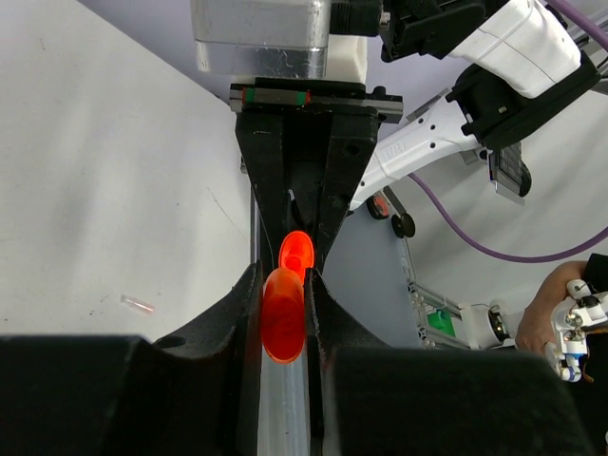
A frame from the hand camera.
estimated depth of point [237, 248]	0.558m.
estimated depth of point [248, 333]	0.084m.
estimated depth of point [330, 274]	0.715m.
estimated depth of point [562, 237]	1.443m.
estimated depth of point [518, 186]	0.887m.
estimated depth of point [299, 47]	0.109m.
